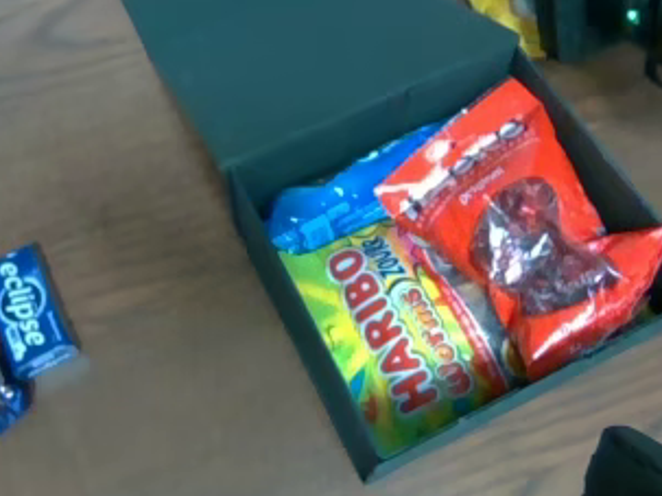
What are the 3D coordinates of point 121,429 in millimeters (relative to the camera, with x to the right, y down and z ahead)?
(-127, 109, 419)

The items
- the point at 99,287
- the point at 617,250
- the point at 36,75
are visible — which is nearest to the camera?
the point at 617,250

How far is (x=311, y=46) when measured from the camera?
0.486m

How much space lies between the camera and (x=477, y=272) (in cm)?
41.6

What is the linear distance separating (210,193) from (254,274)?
0.067 metres

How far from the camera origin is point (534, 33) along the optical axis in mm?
500

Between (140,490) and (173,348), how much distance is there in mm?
85

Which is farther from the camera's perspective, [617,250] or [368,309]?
[368,309]

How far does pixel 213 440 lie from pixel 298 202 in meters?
0.150

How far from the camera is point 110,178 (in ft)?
1.596

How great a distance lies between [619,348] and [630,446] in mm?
300

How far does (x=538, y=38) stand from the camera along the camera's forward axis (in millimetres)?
500

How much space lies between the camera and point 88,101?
1.682 ft

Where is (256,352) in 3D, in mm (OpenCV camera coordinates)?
(-47, 65, 442)

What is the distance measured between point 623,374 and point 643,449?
1.255ft

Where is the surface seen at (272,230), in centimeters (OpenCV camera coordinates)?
(-3.7, -1.1, 42.5)

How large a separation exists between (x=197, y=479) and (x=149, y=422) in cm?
4.4

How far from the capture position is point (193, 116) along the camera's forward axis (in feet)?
1.464

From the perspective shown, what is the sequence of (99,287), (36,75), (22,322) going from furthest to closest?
(36,75) > (99,287) > (22,322)

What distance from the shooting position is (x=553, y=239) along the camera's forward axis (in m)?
0.404

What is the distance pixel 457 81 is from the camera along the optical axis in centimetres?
44.0

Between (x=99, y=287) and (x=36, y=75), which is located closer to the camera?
(x=99, y=287)

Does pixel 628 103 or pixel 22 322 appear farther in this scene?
pixel 628 103
